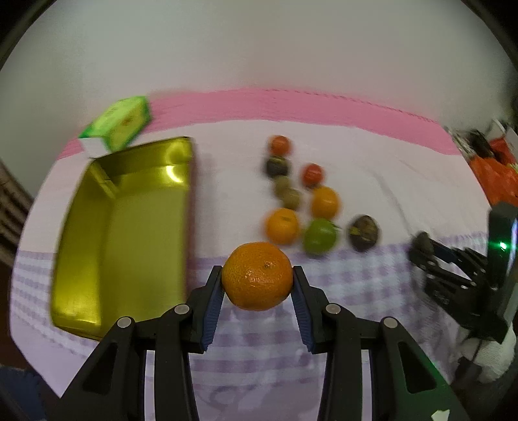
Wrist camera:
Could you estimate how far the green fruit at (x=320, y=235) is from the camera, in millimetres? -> 186 millimetres, roughly.
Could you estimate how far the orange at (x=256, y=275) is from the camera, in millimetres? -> 100 millimetres, roughly.
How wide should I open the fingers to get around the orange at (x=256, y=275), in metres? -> 0.039 metres or so.
